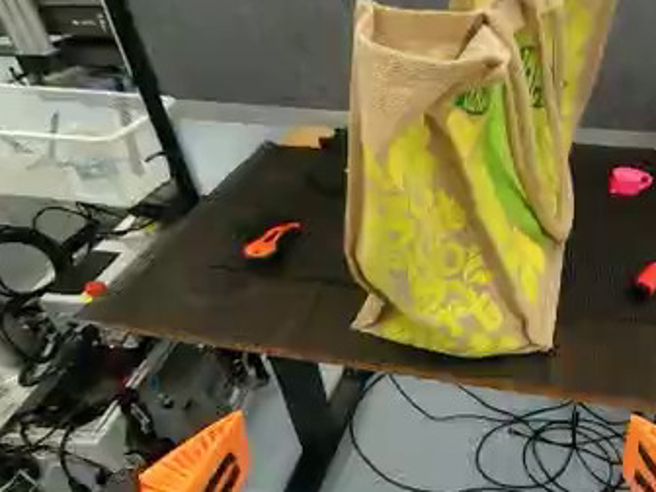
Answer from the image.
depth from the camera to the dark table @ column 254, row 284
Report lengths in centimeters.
Estimated at 62.1 cm.
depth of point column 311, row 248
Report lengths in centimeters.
Estimated at 66.9 cm.
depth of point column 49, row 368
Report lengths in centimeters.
Estimated at 84.3 cm.
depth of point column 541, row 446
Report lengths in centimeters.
Estimated at 99.1 cm.
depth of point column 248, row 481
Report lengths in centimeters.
Estimated at 107.4 cm.
